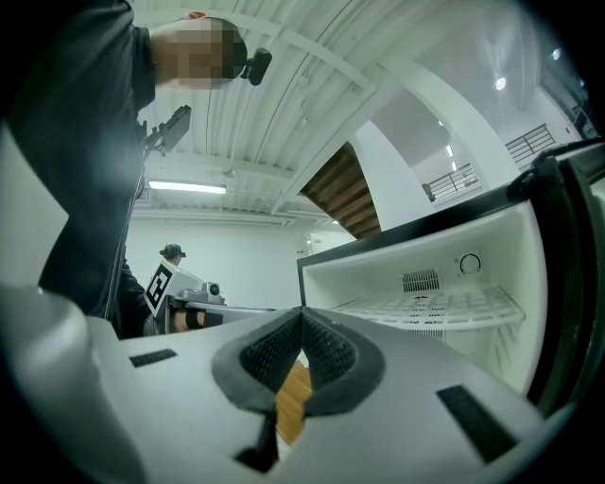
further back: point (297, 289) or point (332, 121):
Point (297, 289).
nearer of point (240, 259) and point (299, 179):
Point (299, 179).
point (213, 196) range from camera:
2.65 m.
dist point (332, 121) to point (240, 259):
3.11 m.
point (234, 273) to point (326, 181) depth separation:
0.55 m.
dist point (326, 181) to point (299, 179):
0.53 m.
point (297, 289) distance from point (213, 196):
2.98 m.
